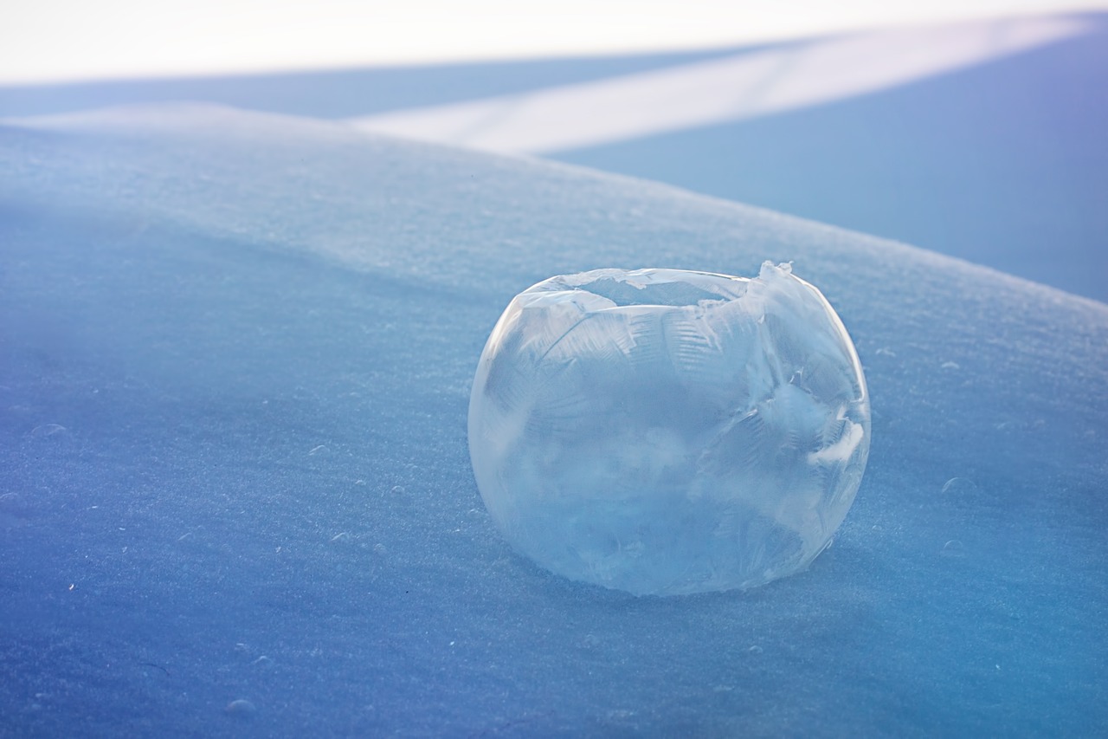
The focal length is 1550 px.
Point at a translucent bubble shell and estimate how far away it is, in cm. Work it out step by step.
Location: (668, 429)
Opposite edges: (469, 429), (867, 425)
Size in the image = √((867 - 469)² + (429 - 425)²) = 398 px
Physical size ≈ 5.5 cm
Distance = focal length × physical size / size in the image = 1550 × 5.5 / 398 = 21.4 cm
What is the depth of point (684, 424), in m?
0.21
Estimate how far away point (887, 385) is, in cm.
29.8
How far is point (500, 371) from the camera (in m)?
0.22
